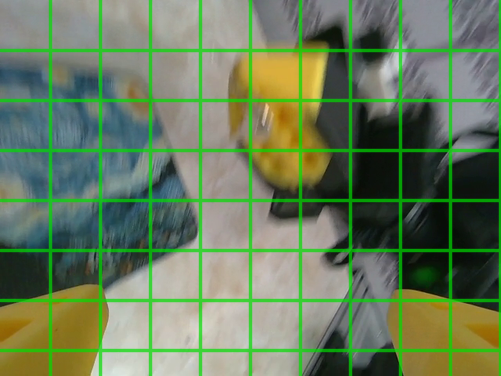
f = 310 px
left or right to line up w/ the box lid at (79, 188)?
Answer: Left, judging by the image.
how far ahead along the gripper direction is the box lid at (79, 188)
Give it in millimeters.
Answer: 82 mm forward.
